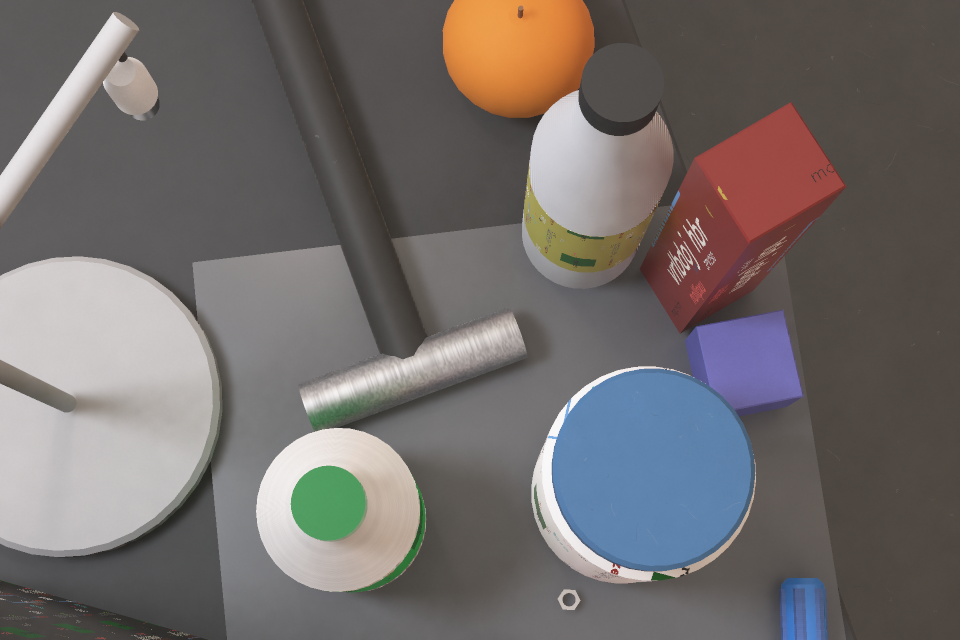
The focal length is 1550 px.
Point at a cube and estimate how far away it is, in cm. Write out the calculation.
Position in the image: (747, 362)
Endpoints: (733, 319), (753, 412)
Span in the image = √((753 - 733)² + (412 - 319)²) = 95 px
Physical span ≈ 4.5 cm
Depth = focal length · physical span / span in the image = 1550 · 4.5 / 95 = 73.4 cm
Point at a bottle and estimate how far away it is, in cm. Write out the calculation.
Position in the image: (341, 511)
Endpoints: (256, 510), (425, 510)
Span in the image = 425 - 256 = 169 px
Physical span ≈ 7.3 cm
Depth = focal length · physical span / span in the image = 1550 · 7.3 / 169 = 67.0 cm
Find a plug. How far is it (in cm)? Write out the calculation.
Position in the image: (133, 89)
Endpoints: (115, 102), (151, 78)
Span in the image = √((151 - 115)² + (102 - 78)²) = 43 px
Physical span ≈ 1.5 cm
Depth = focal length · physical span / span in the image = 1550 · 1.5 / 43 = 54.1 cm
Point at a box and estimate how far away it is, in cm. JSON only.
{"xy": [739, 216], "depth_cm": 58.2}
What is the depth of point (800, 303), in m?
1.673
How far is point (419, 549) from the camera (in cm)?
75.7
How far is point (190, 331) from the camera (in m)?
0.765
